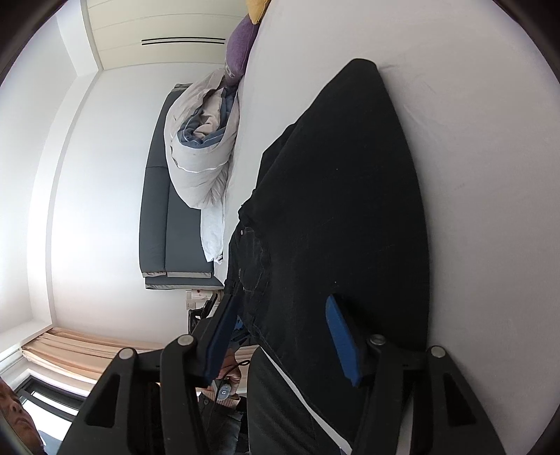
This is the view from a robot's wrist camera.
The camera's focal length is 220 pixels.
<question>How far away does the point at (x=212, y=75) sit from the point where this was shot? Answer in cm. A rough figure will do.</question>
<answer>Roughly 88 cm from the viewpoint.</answer>
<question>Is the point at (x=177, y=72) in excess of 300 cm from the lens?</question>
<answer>no</answer>
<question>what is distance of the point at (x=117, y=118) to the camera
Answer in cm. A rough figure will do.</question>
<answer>143 cm or so.</answer>
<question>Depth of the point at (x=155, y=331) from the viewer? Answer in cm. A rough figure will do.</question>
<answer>I'd estimate 146 cm.</answer>
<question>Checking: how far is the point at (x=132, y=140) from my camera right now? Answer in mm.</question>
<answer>Roughly 1486 mm from the viewpoint.</answer>
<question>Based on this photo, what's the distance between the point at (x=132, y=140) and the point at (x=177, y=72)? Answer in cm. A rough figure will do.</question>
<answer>~100 cm</answer>
